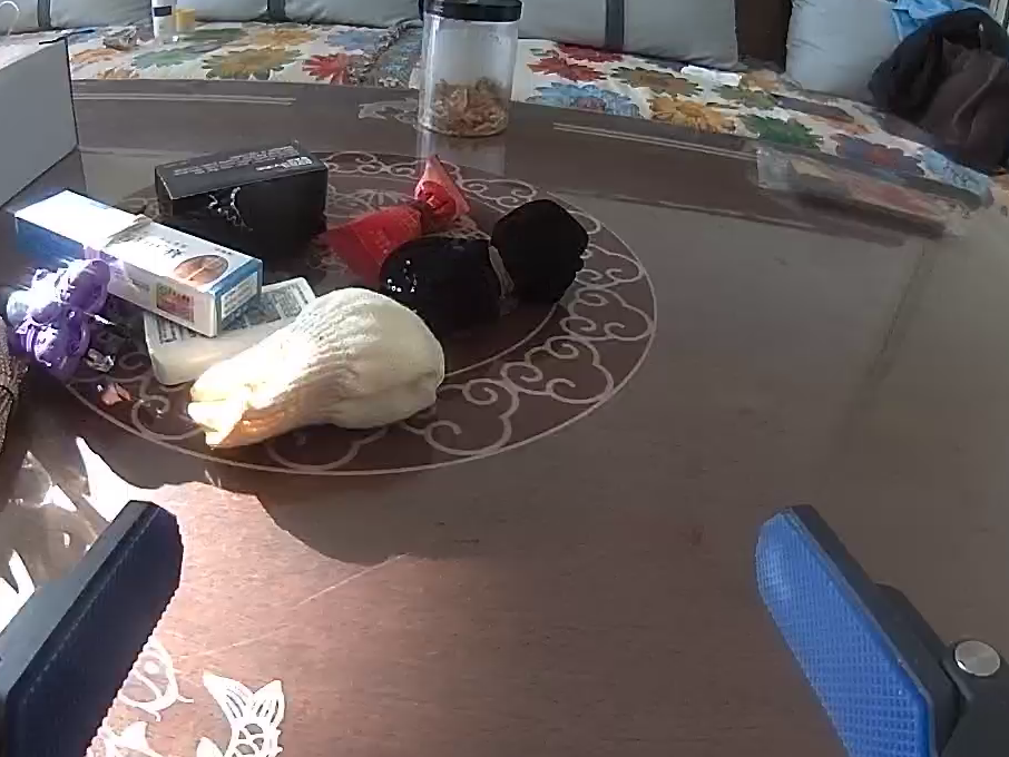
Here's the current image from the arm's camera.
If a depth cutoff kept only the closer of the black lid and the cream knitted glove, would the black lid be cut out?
yes
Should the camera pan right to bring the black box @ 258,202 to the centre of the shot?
no
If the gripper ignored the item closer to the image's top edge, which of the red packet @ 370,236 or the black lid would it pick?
the red packet
